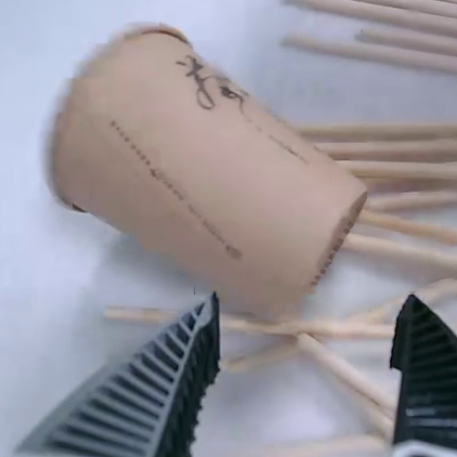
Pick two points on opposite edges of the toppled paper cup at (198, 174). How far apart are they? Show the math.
Actual span ≈ 4.9 cm
Edges: (152, 249), (249, 95)
Apparent span = √((249 - 152)² + (249 - 95)²) = 182 px
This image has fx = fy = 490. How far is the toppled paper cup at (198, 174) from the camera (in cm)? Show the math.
Distance from the camera = focal length × actual span / apparent span = 490 × 4.9 / 182 = 13.2 cm
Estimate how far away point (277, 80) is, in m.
0.199
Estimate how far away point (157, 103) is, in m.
0.125
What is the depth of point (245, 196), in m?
0.120
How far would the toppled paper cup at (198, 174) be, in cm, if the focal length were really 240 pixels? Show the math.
Distance from the camera = focal length × actual span / apparent span = 240 × 4.9 / 182 = 6.5 cm
